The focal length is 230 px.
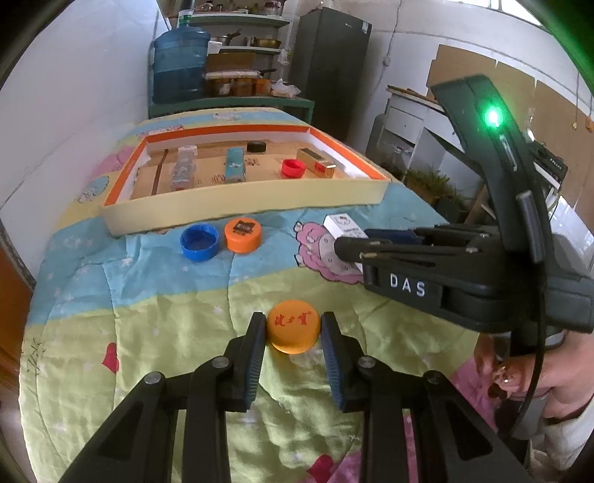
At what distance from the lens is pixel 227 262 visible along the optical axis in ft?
0.531

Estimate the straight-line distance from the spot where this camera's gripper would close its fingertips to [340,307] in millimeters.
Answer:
37

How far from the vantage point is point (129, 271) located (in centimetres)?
13.7

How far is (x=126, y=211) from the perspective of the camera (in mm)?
146

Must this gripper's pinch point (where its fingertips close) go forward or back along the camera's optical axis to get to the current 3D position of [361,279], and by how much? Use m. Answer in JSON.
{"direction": "forward", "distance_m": 0.039}

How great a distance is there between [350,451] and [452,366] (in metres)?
0.096

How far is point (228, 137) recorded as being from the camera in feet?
1.101

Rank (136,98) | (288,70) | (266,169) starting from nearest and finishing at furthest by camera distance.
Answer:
1. (266,169)
2. (136,98)
3. (288,70)

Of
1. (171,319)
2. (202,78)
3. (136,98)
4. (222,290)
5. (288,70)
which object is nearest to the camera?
(171,319)

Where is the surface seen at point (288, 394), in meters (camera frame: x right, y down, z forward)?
(-0.003, 0.070, 0.104)

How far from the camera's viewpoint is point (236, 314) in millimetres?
134

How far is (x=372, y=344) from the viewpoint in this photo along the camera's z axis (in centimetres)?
13.2

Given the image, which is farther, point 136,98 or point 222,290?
point 136,98

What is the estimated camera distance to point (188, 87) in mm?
727

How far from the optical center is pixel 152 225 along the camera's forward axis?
16.6 centimetres

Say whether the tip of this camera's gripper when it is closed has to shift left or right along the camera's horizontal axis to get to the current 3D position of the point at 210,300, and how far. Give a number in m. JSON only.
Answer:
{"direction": "left", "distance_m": 0.053}

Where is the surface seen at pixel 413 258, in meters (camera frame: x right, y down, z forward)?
(0.056, 0.000, 0.097)

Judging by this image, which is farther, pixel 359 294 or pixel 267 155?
pixel 267 155

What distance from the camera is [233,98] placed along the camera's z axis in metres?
0.819

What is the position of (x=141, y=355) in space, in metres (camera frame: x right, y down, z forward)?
(-0.087, 0.055, 0.100)

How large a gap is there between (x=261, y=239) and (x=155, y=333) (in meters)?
0.109

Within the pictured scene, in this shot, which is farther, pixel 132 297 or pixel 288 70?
pixel 288 70

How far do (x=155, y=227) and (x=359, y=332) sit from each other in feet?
0.595

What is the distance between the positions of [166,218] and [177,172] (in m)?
0.070

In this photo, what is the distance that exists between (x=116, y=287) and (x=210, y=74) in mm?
1121

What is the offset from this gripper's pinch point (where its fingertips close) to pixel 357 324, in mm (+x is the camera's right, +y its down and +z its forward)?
(42, 8, 11)

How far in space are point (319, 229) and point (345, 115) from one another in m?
2.341
